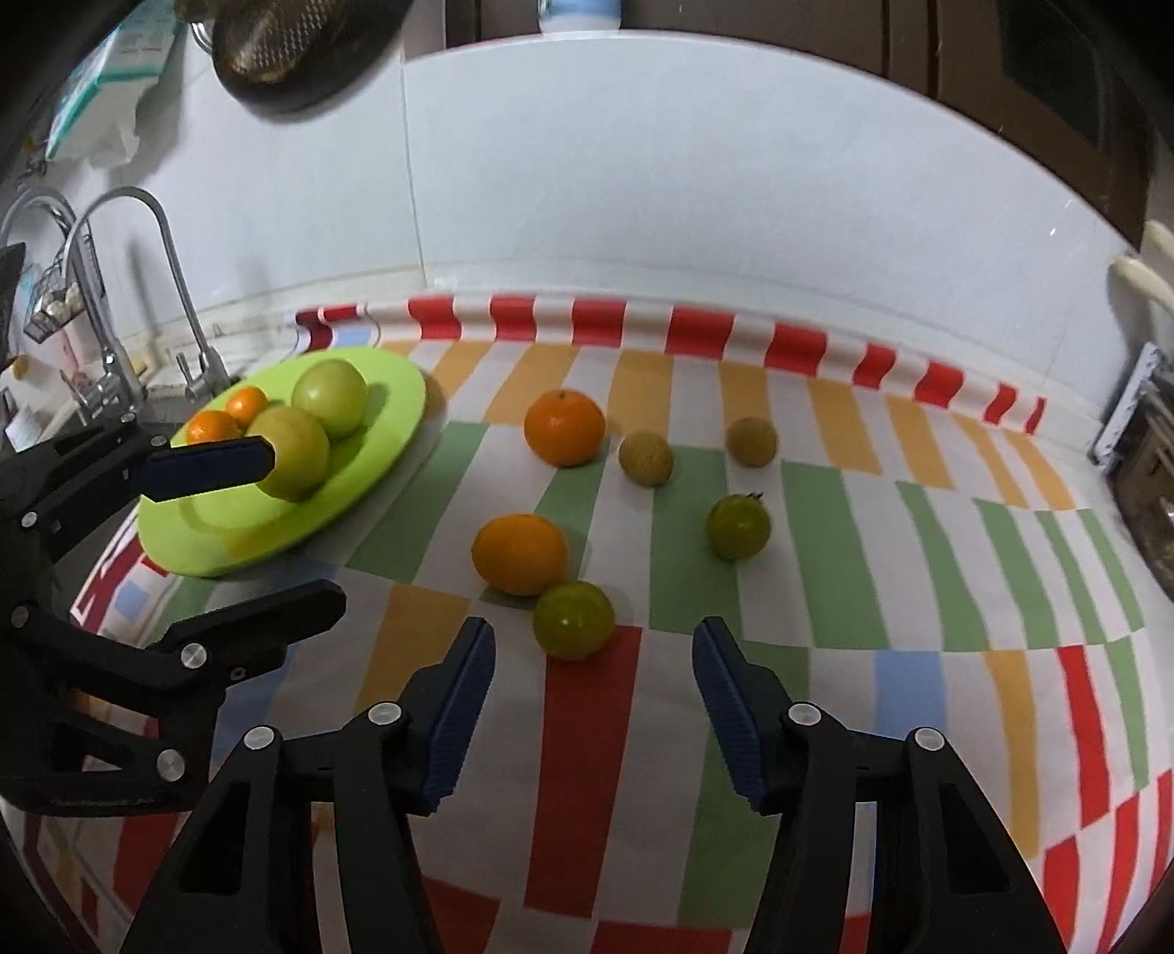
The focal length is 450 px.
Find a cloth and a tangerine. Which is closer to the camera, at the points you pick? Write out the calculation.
Cloth: pixel (829, 557), depth ~ 19.2 cm
Tangerine: pixel (563, 428), depth ~ 21.8 cm
Depths: 19.2 < 21.8
Closer to the camera: cloth
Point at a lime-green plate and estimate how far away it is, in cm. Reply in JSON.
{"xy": [388, 382], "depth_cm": 27.1}
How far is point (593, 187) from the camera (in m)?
0.261
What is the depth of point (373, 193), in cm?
27.2
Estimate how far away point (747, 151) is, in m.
0.220
